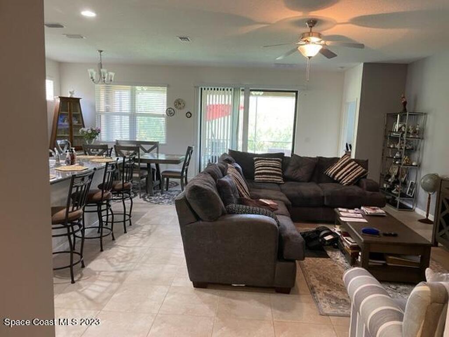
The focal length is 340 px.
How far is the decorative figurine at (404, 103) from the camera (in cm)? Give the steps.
Endpoints: (403, 94), (405, 112)
Real span ≈ 34.1 cm
Span in pixels = √((405 - 403)² + (112 - 94)²) = 18 px
Depth = focal length · real span / span in pixels = 340 · 34.1 / 18 = 644.1 cm
